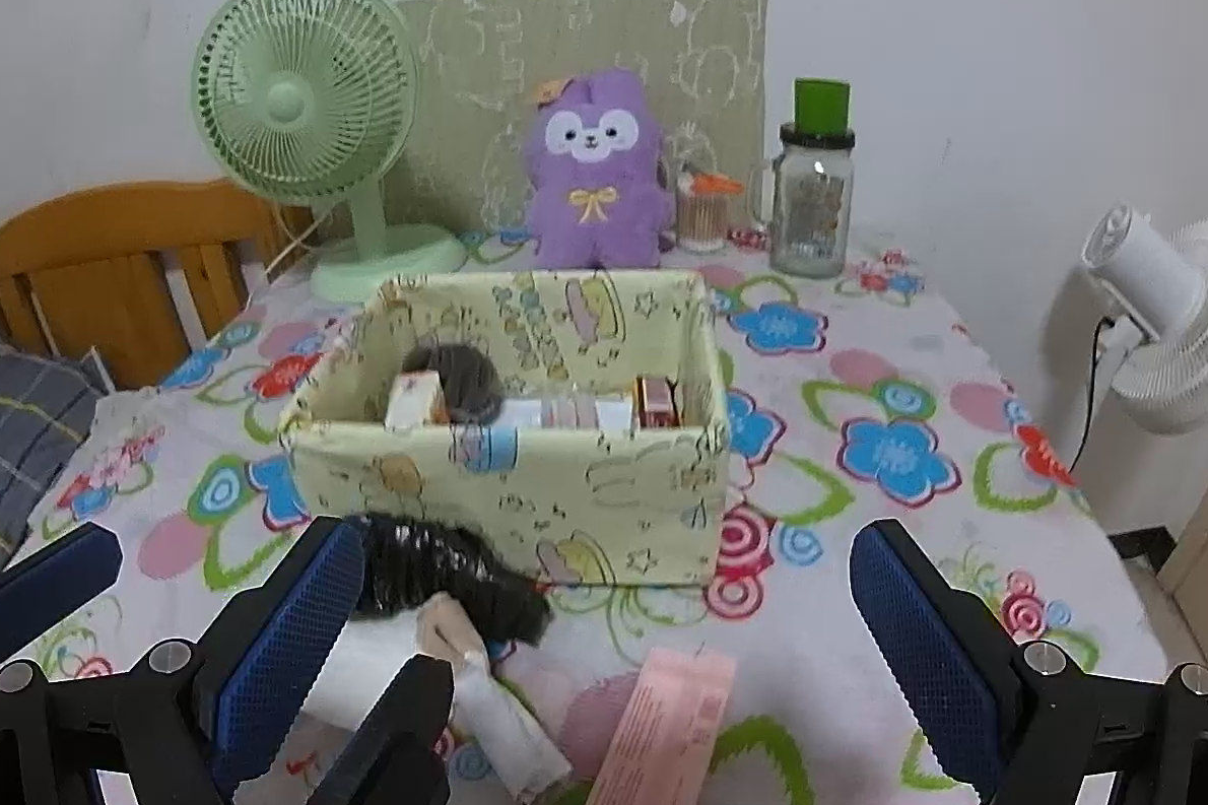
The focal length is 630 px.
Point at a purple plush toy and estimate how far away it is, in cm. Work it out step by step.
Pixel: (601, 184)
Edges: (528, 171), (659, 167)
Span in pixels = √((659 − 528)² + (171 − 167)²) = 131 px
Physical span ≈ 12.9 cm
Depth = focal length × physical span / span in pixels = 630 × 12.9 / 131 = 62.0 cm
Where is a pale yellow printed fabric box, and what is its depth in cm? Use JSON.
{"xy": [510, 478], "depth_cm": 25.0}
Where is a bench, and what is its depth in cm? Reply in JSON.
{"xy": [120, 298], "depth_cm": 79.0}
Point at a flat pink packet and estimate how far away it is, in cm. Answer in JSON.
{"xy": [660, 752], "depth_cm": 20.6}
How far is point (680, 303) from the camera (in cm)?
36.8
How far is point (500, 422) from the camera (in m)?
0.392
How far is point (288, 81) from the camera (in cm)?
42.9
